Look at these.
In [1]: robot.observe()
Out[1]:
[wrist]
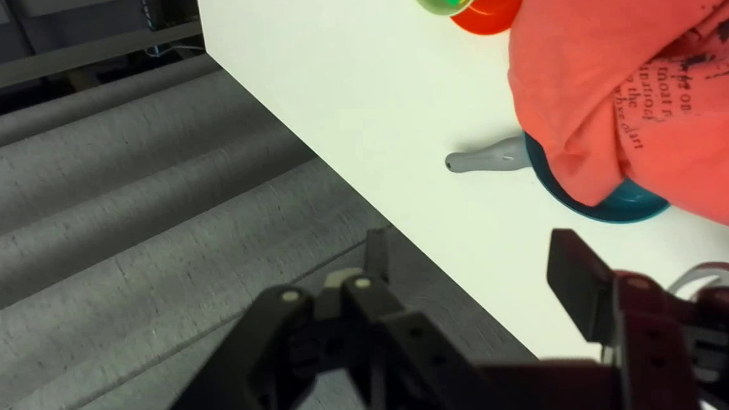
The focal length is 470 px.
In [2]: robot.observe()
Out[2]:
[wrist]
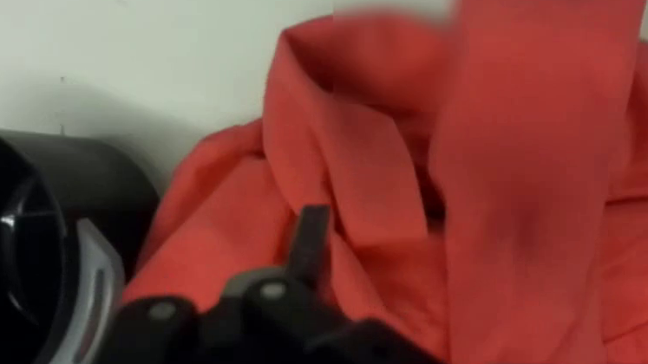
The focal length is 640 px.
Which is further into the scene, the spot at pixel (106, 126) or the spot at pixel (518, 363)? the spot at pixel (106, 126)
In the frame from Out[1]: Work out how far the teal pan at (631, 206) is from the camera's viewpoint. 31.7 cm
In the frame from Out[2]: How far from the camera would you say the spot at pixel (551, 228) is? 23.6 cm
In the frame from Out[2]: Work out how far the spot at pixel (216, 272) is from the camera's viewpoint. 25.7 cm
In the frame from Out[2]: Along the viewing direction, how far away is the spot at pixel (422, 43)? 25.1 cm
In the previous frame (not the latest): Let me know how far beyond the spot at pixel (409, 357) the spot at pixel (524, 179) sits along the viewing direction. 31.4 cm
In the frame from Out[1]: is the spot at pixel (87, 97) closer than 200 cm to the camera yes
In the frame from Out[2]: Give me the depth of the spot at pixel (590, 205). 23.2 cm
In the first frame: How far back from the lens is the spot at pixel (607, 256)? 36.9 cm
